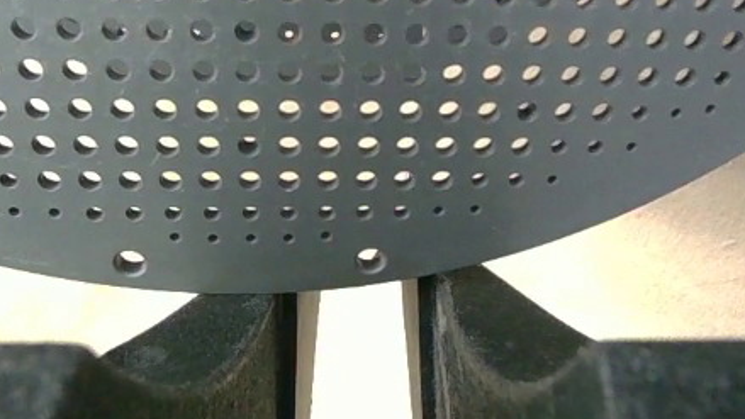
**The black perforated spool seen at column 250, row 2 within 200 mm of the fingers' ends?**
Yep

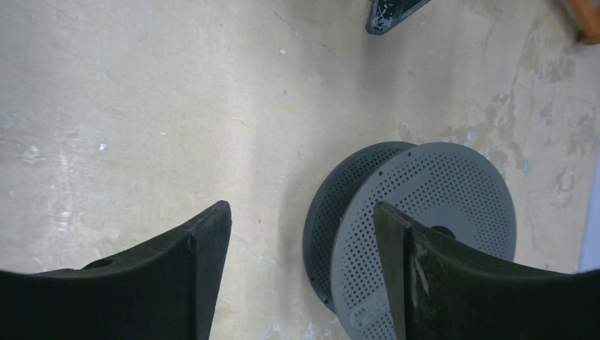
**The perforated flange seen at column 340, row 185 within 210 mm of the fingers' ends?**
Yep

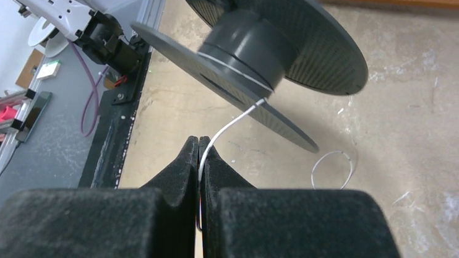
**The perforated inner disc seen at column 328, row 68 within 60 mm of the fingers' ends?**
Nope

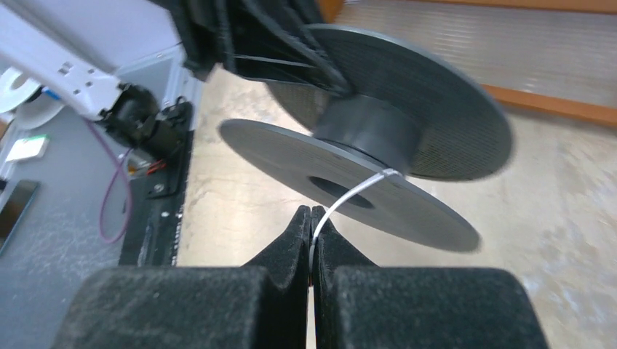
**The thin outer disc seen at column 397, row 207 within 92 mm of the fingers' ends?**
Yep

